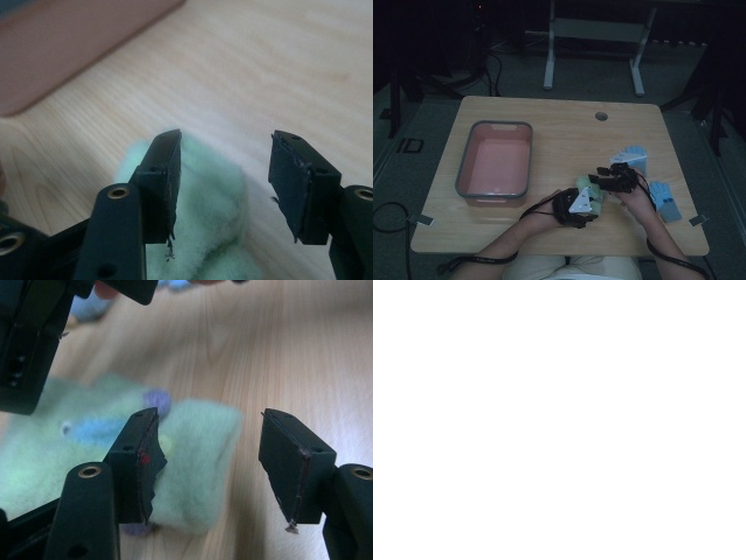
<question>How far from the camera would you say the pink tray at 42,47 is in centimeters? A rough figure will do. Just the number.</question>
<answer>22</answer>
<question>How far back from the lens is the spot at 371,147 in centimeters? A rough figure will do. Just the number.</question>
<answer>16</answer>
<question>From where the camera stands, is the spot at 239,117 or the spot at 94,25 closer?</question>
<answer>spot at 239,117</answer>
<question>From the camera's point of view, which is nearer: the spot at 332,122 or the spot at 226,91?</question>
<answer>spot at 332,122</answer>
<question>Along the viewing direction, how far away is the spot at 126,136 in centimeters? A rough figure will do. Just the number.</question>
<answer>20</answer>
